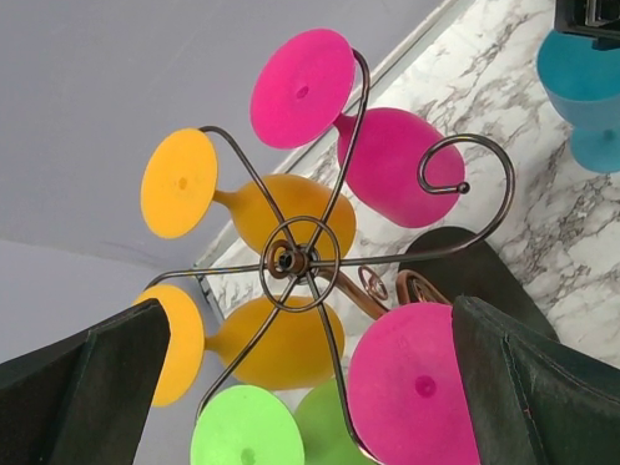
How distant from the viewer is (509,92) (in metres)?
0.570

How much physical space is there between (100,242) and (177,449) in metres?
0.310

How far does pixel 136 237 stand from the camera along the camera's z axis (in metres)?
0.735

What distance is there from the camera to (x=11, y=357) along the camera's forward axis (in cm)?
51.4

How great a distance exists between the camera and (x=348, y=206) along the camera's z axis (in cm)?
42.3

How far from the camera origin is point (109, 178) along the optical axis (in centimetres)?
63.4

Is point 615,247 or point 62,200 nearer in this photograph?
point 615,247

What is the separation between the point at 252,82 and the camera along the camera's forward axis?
629 millimetres

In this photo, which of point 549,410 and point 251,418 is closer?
point 549,410

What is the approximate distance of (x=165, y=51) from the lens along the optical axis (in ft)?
1.799

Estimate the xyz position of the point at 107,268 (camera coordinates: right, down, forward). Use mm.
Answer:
(-292, 53, 718)

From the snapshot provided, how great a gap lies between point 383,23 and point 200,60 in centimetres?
25.0

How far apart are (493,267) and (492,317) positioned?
0.429 metres

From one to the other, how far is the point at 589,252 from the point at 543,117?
162 millimetres

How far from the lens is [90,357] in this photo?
0.333 feet

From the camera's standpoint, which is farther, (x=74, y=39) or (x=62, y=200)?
(x=62, y=200)

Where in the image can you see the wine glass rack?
(297,262)

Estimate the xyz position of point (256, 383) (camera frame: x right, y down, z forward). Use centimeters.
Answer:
(-4.2, 11.8, 38.2)
